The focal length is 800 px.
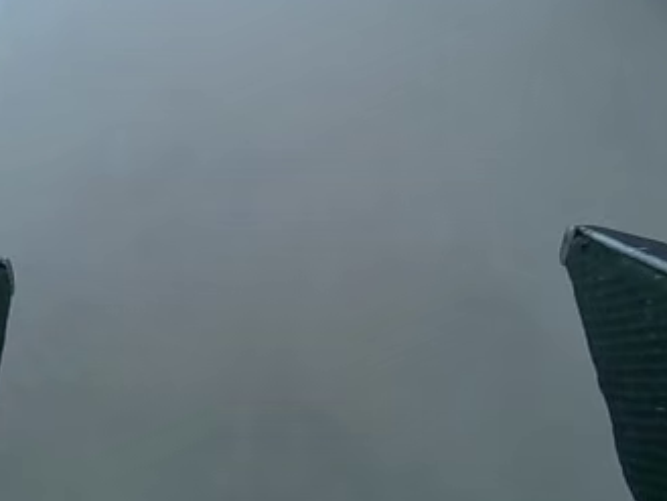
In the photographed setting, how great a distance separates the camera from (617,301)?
9.6 cm

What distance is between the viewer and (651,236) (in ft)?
0.435

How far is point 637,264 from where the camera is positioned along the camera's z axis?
0.298ft

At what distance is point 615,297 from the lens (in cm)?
9.6

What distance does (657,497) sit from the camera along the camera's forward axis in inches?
3.46
